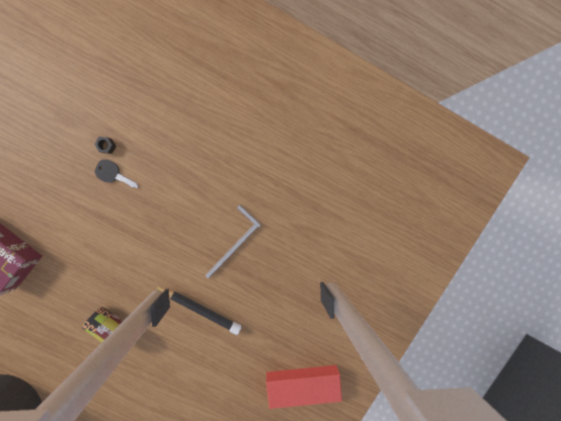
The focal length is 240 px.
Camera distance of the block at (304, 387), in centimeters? Roughly 27 centimeters.
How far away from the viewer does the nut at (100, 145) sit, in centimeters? Roughly 24 centimeters.
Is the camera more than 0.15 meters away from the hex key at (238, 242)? Yes.
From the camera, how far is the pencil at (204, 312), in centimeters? Roughly 26 centimeters.
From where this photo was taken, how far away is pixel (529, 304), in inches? Roughly 45 inches.
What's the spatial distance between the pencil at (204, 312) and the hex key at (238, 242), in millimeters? Roughly 87 millimeters.
